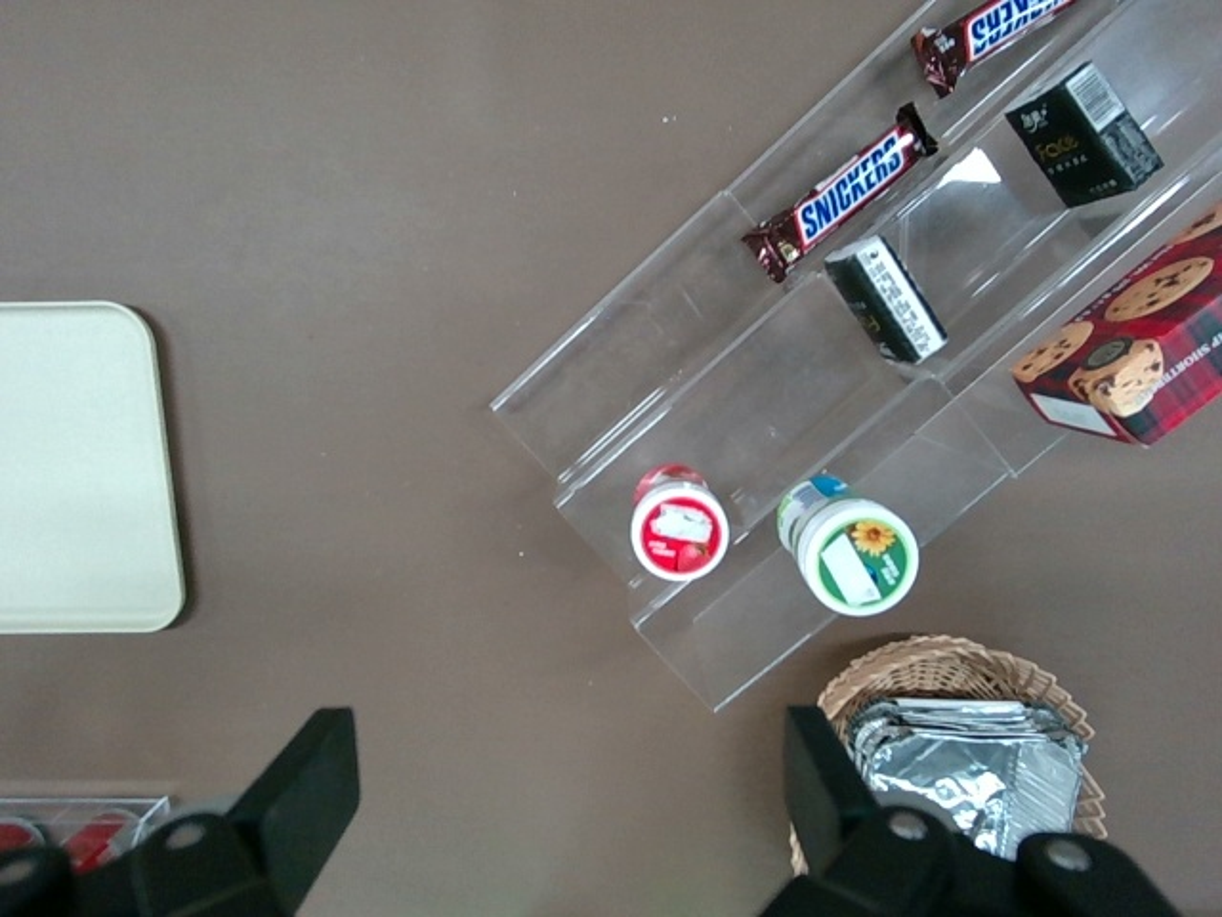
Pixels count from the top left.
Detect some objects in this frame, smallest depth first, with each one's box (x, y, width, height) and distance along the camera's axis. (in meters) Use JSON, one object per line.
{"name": "red cookie box", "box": [1012, 203, 210, 240], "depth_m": 0.330}
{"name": "small black box", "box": [1006, 63, 157, 143], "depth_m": 0.403}
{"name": "chocolate bar", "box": [825, 237, 122, 126], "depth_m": 0.415}
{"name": "chocolate bar", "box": [743, 103, 195, 180], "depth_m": 0.508}
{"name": "silver foil package", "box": [850, 699, 236, 161], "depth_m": 0.539}
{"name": "clear plastic container", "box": [493, 0, 729, 709], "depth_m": 0.565}
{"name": "round wicker basket", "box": [790, 636, 317, 239], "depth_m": 0.579}
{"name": "white plastic tray", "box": [0, 302, 185, 330], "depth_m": 0.595}
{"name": "clear plastic container", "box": [0, 797, 170, 76], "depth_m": 0.615}

